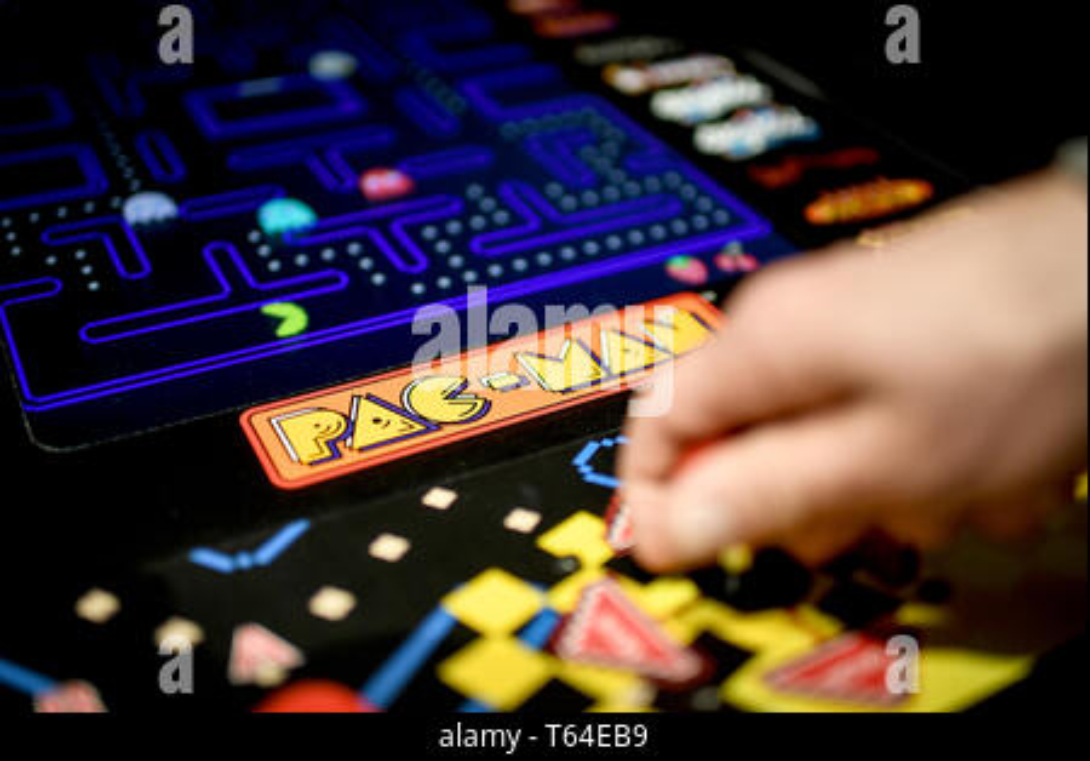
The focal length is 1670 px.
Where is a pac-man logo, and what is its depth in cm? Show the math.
Position in the image: (471, 391)
Edges: (257, 454), (718, 318)
Size in pixels = sqrt((718 - 257)^2 + (454 - 318)^2) = 481 px
Physical size: about 11.5 cm
Distance from the camera = focal length * physical size / size in pixels = 1670 * 11.5 / 481 = 39.9 cm
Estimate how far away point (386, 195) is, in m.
0.49
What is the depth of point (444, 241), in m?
0.47
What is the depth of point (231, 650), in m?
0.33
